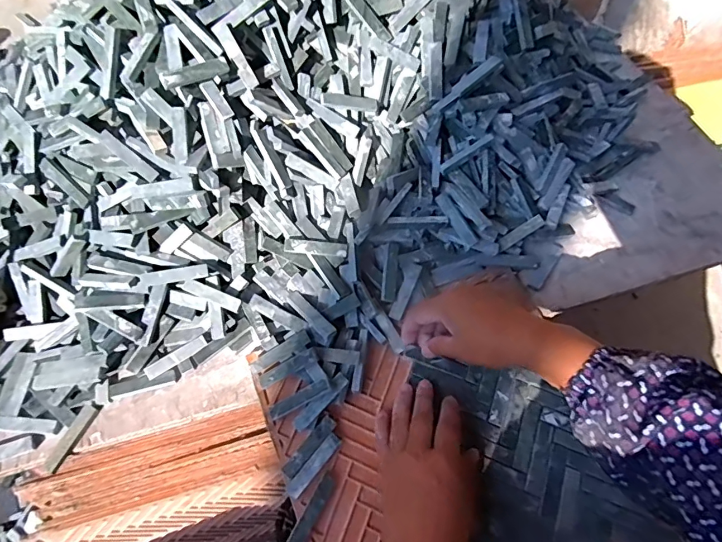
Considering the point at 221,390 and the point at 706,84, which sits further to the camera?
the point at 706,84

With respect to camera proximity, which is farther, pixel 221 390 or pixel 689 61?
pixel 689 61

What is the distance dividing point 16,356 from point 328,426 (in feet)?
1.027

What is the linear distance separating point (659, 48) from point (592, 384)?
0.882 meters

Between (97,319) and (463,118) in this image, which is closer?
(97,319)

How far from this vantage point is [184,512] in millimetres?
564

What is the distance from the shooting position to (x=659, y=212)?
54.3 cm

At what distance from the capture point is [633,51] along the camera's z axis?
917mm

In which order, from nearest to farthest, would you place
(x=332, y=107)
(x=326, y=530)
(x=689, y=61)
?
(x=326, y=530)
(x=332, y=107)
(x=689, y=61)

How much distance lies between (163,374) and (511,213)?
405mm

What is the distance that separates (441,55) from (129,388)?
0.471 m

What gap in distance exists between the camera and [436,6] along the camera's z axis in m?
0.488

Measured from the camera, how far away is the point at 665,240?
1.706 feet

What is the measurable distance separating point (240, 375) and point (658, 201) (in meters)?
0.513

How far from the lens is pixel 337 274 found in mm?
451

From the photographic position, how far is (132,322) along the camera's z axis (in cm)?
40.2

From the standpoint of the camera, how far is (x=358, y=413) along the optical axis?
1.381 ft

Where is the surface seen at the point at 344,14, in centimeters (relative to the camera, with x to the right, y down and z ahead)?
(-1.9, -27.3, 47.5)

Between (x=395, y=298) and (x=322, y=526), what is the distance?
0.220 metres

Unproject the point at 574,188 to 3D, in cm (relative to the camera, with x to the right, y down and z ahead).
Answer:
(23.9, -9.3, 52.8)

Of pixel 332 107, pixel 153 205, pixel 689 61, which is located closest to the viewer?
pixel 153 205

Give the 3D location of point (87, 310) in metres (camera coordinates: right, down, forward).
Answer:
(-0.260, 0.037, 0.398)

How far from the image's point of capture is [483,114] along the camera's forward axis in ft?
1.627
